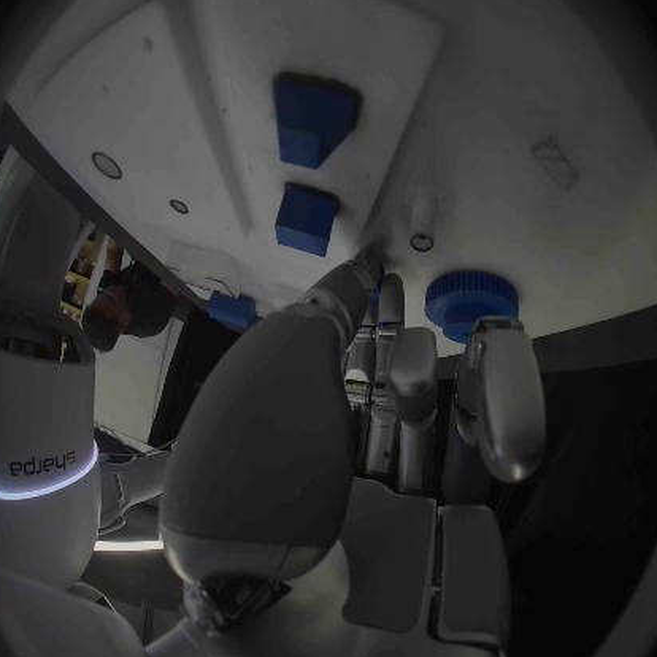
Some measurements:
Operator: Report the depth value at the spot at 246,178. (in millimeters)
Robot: 94 mm
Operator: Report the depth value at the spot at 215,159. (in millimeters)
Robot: 74 mm
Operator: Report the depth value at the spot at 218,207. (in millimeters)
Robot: 103 mm
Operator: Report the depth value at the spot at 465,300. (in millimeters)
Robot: 107 mm
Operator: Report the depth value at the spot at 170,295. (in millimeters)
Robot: 1012 mm
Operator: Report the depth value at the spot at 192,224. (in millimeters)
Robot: 123 mm
